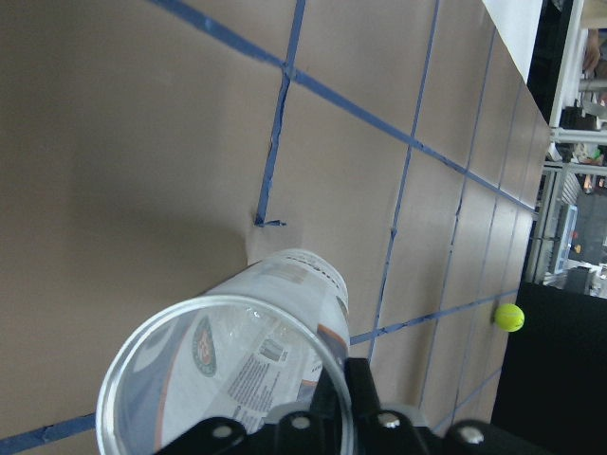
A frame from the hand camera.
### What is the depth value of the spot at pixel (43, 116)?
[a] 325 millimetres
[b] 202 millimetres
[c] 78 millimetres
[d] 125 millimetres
[b]

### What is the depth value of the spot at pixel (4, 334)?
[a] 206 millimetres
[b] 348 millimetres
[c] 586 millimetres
[a]

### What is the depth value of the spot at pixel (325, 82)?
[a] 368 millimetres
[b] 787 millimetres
[a]

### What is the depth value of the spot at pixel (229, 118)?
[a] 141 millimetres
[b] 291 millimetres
[b]

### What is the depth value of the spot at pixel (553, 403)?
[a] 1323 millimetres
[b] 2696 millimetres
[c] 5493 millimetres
[a]

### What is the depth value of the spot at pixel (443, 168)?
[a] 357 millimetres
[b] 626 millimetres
[b]

